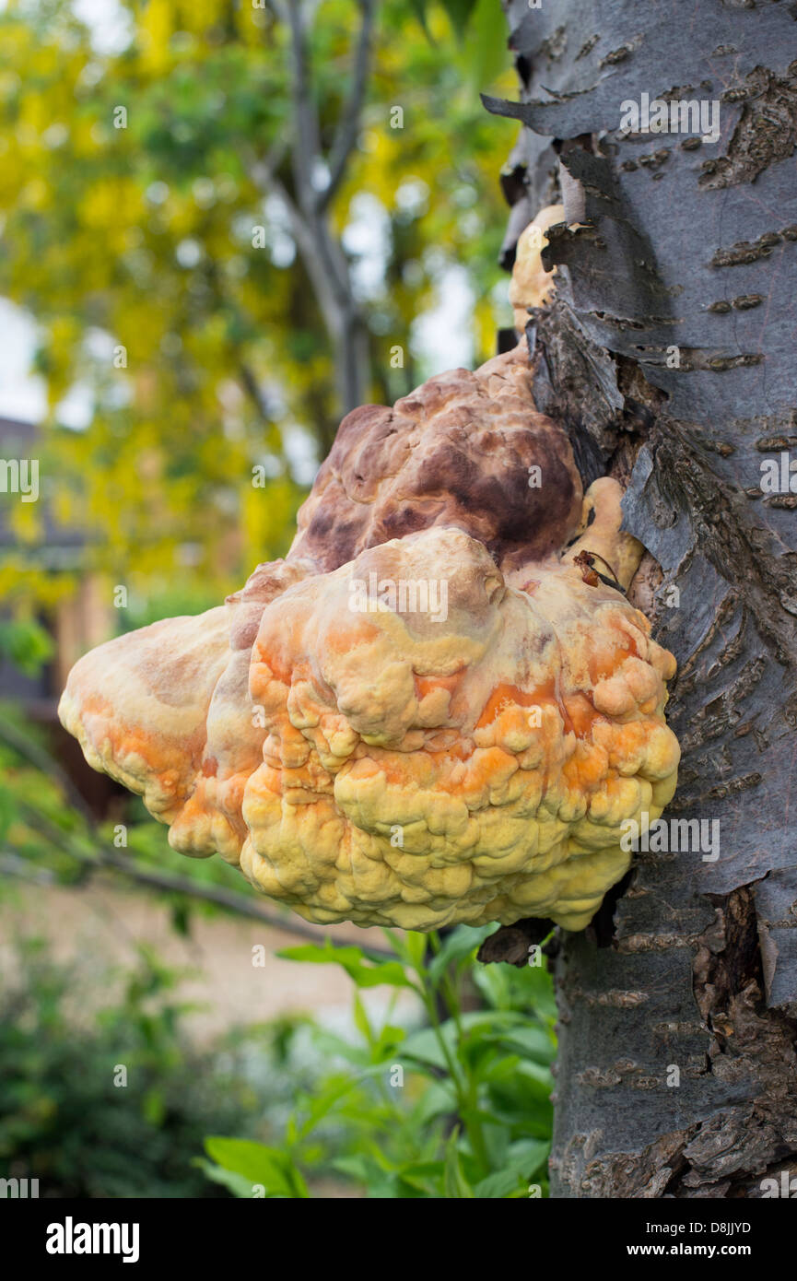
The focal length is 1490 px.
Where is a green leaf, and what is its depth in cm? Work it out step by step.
Position in the image: (258, 1166)
Edge pixels: (205, 1140), (307, 1189)
Size in pixels = √((307 - 205)² + (1189 - 1140)²) = 113 px
True size ≈ 6.5 cm
Distance = focal length × true size / size in pixels = 1490 × 6.5 / 113 = 85.7 cm
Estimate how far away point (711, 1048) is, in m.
0.672
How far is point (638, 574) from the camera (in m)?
0.675
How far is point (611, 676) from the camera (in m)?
0.622
